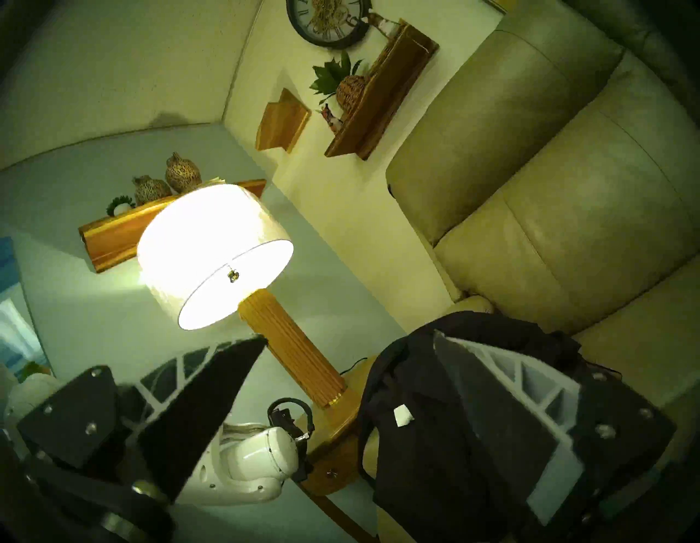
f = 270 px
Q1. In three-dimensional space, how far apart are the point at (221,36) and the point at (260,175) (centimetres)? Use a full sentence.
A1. The real-world distance between the point at (221,36) and the point at (260,175) is approximately 88.8 centimetres.

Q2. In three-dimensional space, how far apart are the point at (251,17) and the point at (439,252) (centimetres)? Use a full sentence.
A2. The real-world distance between the point at (251,17) and the point at (439,252) is approximately 178.3 centimetres.

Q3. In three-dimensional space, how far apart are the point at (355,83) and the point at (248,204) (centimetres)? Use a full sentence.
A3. The real-world distance between the point at (355,83) and the point at (248,204) is approximately 71.1 centimetres.

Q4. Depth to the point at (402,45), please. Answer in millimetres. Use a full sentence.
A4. The point at (402,45) appears at a camera distance of 856 millimetres.

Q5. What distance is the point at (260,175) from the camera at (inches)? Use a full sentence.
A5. The distance between the lens and the point at (260,175) is 70.7 inches.

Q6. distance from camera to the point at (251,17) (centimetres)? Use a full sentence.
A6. Relative to the camera, the point at (251,17) sits at a depth of 133.3 centimetres.

